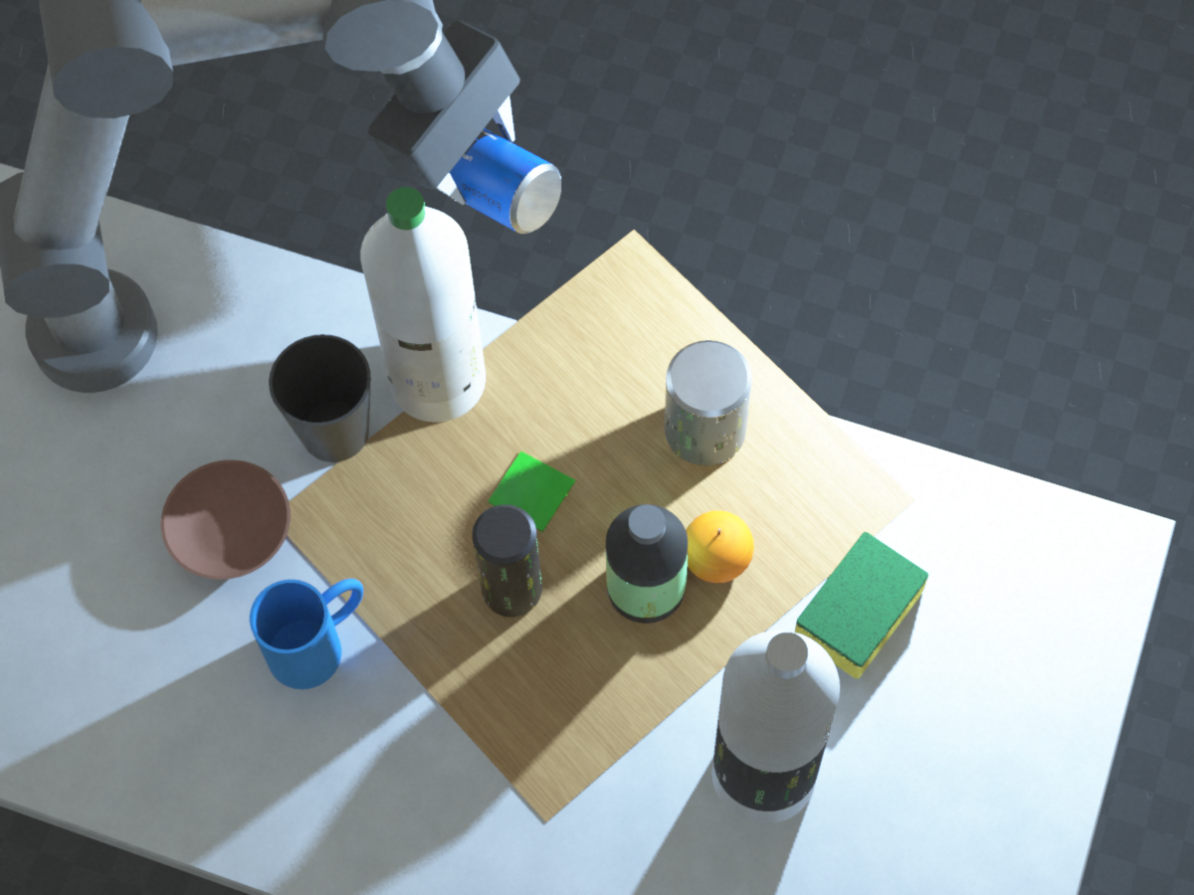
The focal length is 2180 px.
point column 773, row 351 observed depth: 270 cm
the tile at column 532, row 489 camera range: 195 cm
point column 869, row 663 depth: 187 cm
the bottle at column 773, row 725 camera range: 160 cm
